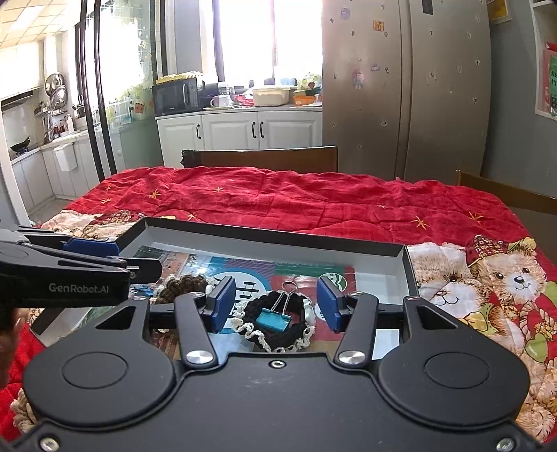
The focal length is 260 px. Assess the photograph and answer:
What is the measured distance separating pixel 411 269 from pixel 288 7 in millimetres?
2234

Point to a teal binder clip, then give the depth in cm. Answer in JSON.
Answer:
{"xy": [273, 318], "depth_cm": 20.1}

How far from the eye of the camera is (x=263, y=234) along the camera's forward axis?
0.281 meters

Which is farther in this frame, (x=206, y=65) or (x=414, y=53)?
(x=206, y=65)

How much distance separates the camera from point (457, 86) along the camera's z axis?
3.032 feet

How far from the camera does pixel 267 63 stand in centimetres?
188.2

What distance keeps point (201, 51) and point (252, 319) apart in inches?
92.08

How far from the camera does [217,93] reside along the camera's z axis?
1.928 metres

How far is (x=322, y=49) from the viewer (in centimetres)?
104.8

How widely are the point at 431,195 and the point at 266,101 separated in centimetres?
151.5

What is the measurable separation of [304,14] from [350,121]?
1219mm

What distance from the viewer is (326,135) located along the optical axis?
1.257m

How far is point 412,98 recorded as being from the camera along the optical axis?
1.036m

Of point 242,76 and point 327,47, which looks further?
point 242,76

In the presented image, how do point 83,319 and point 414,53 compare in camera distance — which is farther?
point 414,53

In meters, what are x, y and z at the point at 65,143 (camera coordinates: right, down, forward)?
(-2.349, -0.838, 2.084)

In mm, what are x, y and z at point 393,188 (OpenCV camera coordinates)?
(216, -57, 447)

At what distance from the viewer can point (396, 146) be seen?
3.846 ft
